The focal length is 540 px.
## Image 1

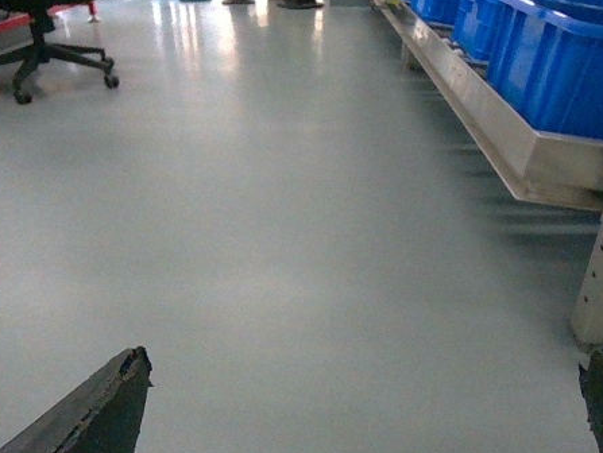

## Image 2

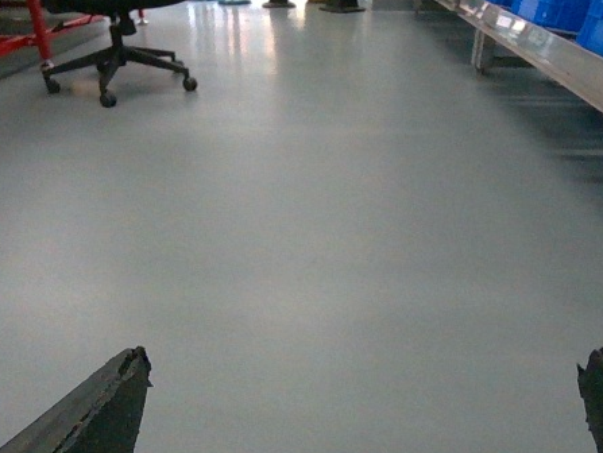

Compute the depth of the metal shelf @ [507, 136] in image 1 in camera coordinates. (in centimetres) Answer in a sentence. The camera is 88.0 centimetres from the metal shelf @ [507, 136] in image 1.
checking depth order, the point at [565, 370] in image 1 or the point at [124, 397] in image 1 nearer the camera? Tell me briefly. The point at [124, 397] in image 1, it seems.
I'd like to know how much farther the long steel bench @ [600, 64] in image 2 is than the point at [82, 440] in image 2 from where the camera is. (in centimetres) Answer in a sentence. It's 114.7 centimetres farther away.
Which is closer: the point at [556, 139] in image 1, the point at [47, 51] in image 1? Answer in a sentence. The closer one is the point at [556, 139] in image 1.
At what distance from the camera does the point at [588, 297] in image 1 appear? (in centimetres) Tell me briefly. Looks like 86.7 centimetres.
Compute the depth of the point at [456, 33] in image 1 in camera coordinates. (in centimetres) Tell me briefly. Looks like 140.1 centimetres.
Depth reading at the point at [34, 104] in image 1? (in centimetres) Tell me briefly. Somewhere near 216.5 centimetres.
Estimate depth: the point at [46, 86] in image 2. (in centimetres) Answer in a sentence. It's roughly 242.4 centimetres from the lens.
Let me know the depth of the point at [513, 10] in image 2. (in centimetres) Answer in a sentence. It's about 183.3 centimetres away.
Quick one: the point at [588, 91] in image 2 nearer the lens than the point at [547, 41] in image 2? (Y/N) Y
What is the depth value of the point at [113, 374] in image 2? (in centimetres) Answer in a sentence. The camera is 8.9 centimetres from the point at [113, 374] in image 2.
